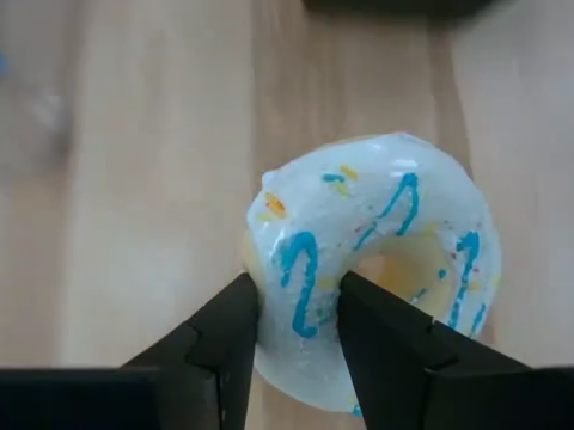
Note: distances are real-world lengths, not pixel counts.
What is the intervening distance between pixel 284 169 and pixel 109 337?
0.404 feet

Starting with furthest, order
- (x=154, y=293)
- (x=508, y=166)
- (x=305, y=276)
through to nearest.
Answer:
(x=508, y=166), (x=154, y=293), (x=305, y=276)

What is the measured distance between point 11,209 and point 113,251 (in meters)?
0.055

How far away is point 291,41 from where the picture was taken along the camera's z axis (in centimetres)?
20.3

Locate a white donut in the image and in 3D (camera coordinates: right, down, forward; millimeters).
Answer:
(376,256), at (23, 11, 103)

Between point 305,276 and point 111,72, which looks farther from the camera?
point 111,72

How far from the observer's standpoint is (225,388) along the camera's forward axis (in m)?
0.061

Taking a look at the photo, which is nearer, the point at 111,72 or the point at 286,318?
the point at 286,318

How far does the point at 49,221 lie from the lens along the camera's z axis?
179 millimetres

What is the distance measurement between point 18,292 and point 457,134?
0.735 feet

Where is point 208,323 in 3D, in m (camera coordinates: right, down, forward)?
(-0.015, 0.020, 0.072)

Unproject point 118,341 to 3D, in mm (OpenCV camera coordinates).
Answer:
(-76, 57, 170)

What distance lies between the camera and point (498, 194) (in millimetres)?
192

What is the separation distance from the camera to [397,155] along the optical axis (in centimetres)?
9.8

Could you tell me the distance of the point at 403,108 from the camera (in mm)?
199

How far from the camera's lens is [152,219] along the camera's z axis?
18.1 centimetres

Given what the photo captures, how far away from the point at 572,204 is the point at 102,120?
23.4cm

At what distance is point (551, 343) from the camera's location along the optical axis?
179 millimetres
